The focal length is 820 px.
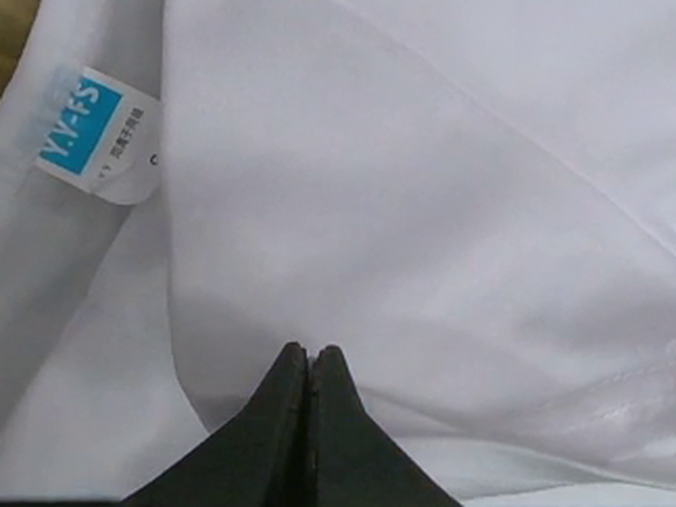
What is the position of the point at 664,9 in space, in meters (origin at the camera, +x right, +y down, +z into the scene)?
(0.095, -0.071, 0.236)

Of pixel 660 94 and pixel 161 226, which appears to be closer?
pixel 161 226

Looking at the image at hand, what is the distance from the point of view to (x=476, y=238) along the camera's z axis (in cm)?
21.9

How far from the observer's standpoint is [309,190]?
0.649ft

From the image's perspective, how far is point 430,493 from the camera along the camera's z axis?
0.08 m

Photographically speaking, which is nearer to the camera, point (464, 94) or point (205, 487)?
point (205, 487)

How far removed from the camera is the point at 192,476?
0.288 ft

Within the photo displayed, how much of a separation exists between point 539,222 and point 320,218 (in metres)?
0.07

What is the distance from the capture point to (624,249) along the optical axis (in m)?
0.24

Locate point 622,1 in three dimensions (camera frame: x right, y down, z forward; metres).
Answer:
(0.080, -0.071, 0.229)

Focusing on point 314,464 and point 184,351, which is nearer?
point 314,464

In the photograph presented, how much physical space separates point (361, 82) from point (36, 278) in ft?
0.29

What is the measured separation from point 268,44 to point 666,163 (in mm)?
131

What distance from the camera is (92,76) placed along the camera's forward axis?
175 millimetres

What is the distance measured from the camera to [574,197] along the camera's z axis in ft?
0.76

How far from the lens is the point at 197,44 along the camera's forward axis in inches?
7.08

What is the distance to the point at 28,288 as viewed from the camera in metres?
0.18

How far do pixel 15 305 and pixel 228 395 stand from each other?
55 millimetres

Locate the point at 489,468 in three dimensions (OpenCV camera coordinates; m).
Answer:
(0.044, 0.062, 0.234)

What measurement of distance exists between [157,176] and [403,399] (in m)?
0.09

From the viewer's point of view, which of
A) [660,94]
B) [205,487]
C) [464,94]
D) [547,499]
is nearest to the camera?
[205,487]

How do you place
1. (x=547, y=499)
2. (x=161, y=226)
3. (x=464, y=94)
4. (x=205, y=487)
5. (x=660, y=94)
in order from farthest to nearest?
(x=547, y=499) > (x=660, y=94) > (x=464, y=94) > (x=161, y=226) > (x=205, y=487)

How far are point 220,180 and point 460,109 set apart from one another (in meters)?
0.07
